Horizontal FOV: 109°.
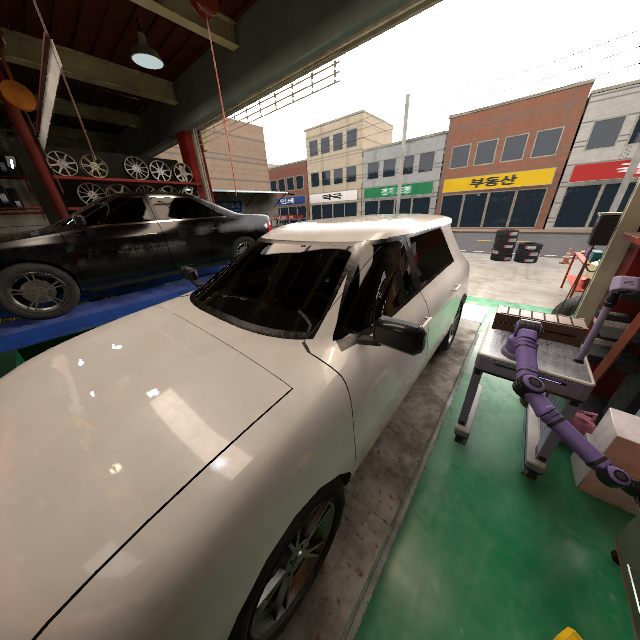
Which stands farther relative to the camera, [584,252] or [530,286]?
[530,286]

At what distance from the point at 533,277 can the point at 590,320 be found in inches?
198.66

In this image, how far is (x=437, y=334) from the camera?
187.4 cm

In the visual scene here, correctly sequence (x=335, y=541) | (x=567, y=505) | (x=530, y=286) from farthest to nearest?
(x=530, y=286)
(x=567, y=505)
(x=335, y=541)

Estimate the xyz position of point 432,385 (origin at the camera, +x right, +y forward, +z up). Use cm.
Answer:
(111.8, 227.2, -65.1)

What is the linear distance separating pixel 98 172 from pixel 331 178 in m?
23.19

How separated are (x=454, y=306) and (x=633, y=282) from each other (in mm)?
1094

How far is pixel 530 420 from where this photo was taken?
1974 mm

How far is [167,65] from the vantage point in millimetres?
4442

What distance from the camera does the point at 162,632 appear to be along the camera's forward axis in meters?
0.48

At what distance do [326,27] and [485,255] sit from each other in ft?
30.18

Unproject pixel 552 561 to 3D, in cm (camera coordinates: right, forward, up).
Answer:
(136.2, 134.0, -141.5)

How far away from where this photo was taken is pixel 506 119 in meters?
14.62

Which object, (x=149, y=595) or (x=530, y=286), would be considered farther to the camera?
(x=530, y=286)

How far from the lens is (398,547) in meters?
1.43

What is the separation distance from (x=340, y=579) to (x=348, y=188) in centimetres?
2633.6

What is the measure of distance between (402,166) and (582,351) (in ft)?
68.55

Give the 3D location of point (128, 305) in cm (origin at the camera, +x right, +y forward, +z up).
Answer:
(-268.2, 320.2, 20.3)

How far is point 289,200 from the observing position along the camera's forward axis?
28.09m

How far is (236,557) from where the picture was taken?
58.7cm

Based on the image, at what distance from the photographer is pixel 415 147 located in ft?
59.72

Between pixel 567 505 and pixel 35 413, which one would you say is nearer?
pixel 35 413

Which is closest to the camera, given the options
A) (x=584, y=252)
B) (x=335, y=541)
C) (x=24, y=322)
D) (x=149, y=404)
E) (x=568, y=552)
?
(x=149, y=404)
